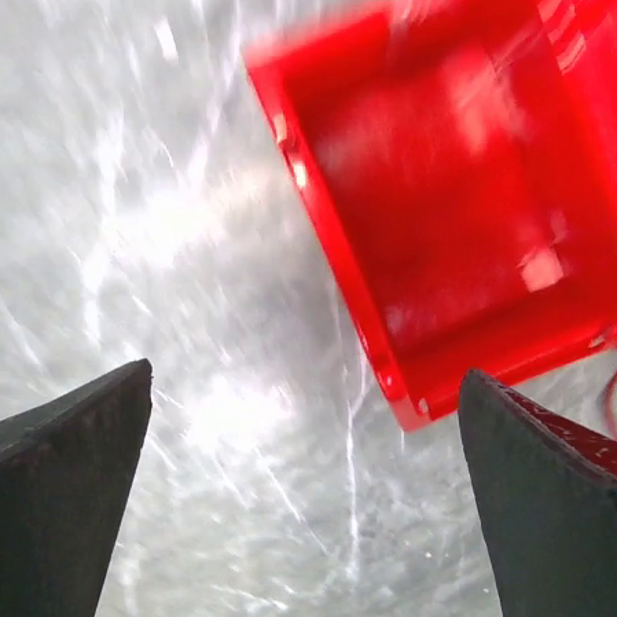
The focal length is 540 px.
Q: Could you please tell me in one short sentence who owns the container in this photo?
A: I'm sorry, but the photo doesn't show who owns it.
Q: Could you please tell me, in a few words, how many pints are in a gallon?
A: Eight pints.
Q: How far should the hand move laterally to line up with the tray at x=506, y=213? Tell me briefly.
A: It comes to 99 millimeters to the right.
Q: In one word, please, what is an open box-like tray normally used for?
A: Storage
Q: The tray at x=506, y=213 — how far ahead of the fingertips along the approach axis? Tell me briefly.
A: I'd say 138 millimeters.
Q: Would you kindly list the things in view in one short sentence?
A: I can see a red tray on a shiny grey marbled surface and two dark gripper fingers.
